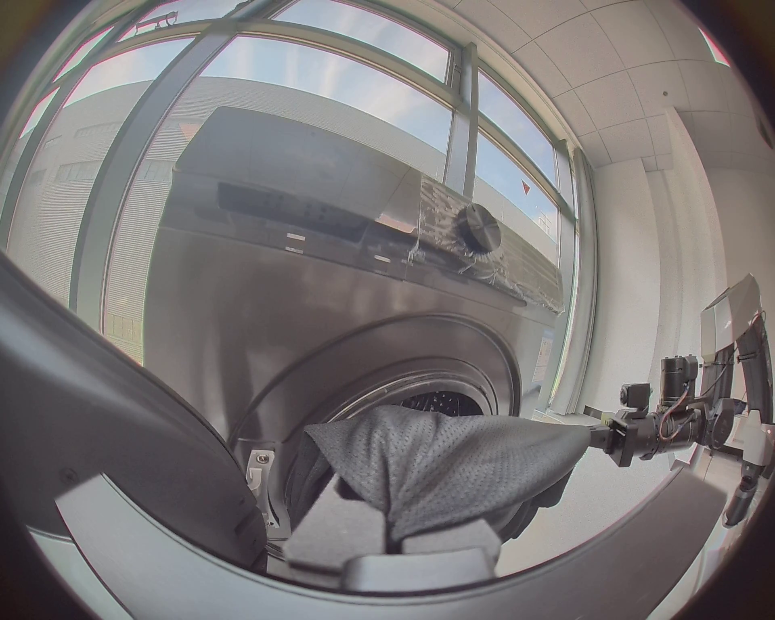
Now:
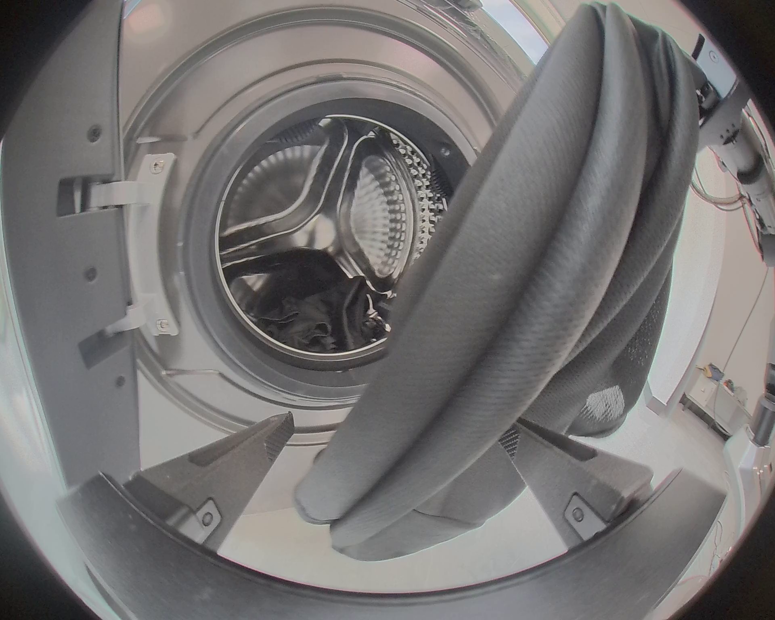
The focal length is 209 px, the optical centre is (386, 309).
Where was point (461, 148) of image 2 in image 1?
[470, 392]
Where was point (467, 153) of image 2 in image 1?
[474, 392]
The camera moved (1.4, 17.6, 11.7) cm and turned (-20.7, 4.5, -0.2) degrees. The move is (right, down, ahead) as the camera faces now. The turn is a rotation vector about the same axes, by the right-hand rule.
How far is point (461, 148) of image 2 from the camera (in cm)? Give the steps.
In image 1: (470, 392)
Lens distortion: too large to triangulate
Estimated depth ≈ 17.4 cm
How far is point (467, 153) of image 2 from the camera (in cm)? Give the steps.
In image 1: (474, 392)
Lens distortion: too large to triangulate
Estimated depth ≈ 17.9 cm
